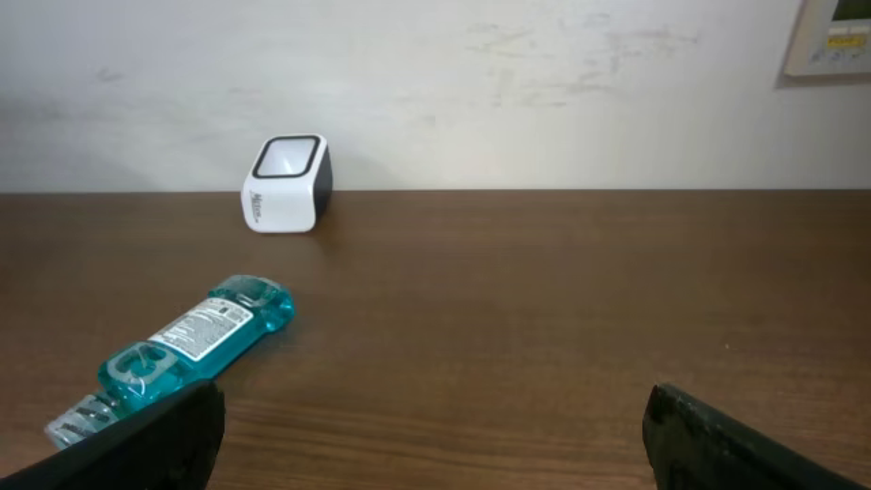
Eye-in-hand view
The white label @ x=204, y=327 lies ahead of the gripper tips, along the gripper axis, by 0.205 metres.
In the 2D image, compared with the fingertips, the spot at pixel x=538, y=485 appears lower.
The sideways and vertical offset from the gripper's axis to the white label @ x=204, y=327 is 0.175 metres left and 0.126 metres down.
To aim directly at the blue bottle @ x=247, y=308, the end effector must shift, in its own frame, down.
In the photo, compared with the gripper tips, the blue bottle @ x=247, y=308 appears higher.
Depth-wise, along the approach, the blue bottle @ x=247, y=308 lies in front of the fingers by 0.230 metres.
